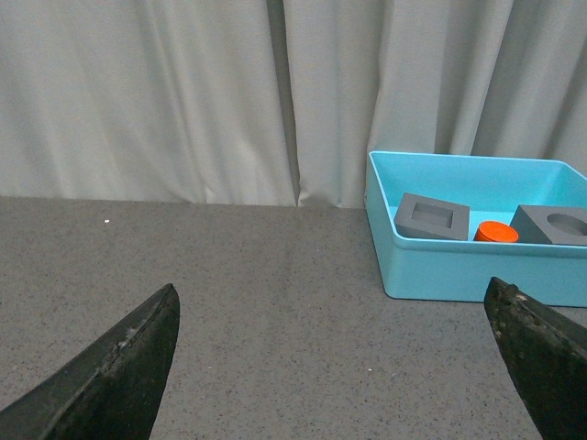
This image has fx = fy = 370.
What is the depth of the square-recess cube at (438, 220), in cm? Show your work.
Physical span ≈ 9.1 cm
Edge pixels: (396, 212), (468, 227)
Span in the image = √((468 - 396)² + (227 - 212)²) = 74 px
Distance = focal length · physical span / span in the image = 370 · 9.1 / 74 = 45.5 cm
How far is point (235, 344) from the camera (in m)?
0.406
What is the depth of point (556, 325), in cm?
7.7
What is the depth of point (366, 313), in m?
0.447
